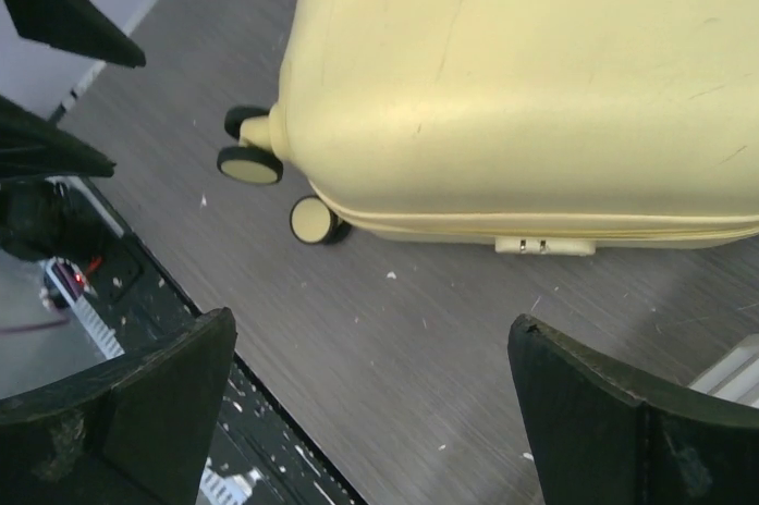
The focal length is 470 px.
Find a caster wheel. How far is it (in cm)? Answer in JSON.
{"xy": [247, 163], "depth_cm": 37.7}
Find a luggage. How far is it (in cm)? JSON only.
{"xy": [524, 125], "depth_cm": 28.0}
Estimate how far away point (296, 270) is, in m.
0.56
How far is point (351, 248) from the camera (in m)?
0.54
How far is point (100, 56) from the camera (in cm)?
31.5
